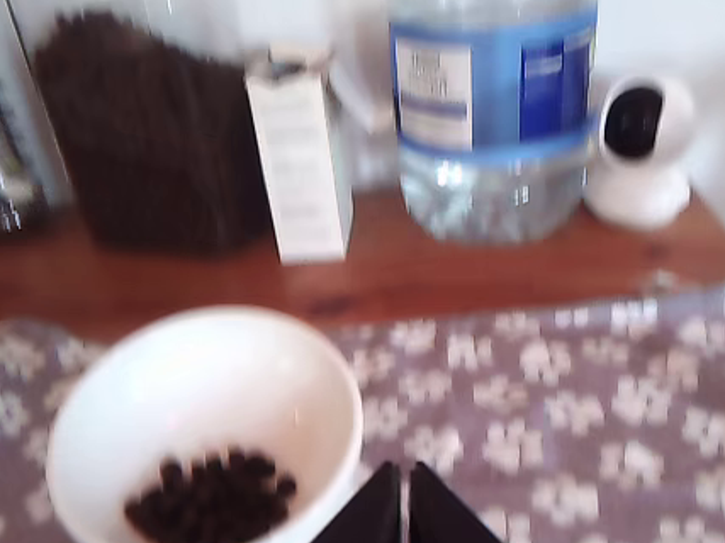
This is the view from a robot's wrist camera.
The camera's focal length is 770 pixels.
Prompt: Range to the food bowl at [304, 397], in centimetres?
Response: 35.1

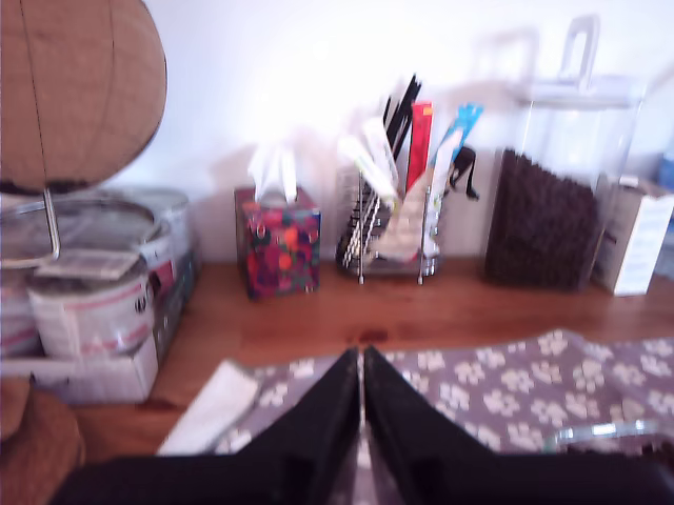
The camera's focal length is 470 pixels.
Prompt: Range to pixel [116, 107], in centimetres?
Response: 43.6

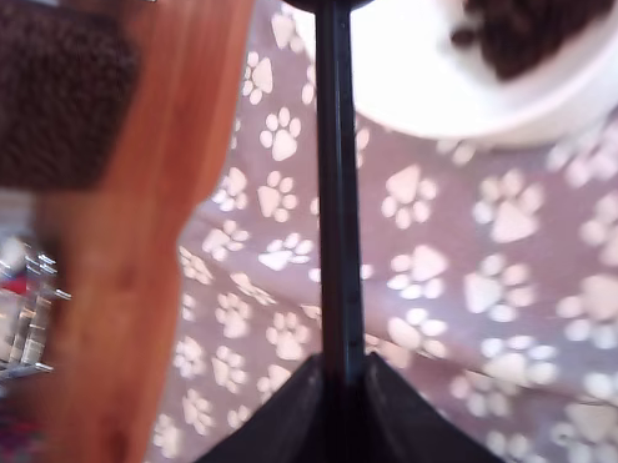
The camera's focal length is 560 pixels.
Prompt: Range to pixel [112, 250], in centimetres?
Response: 48.8

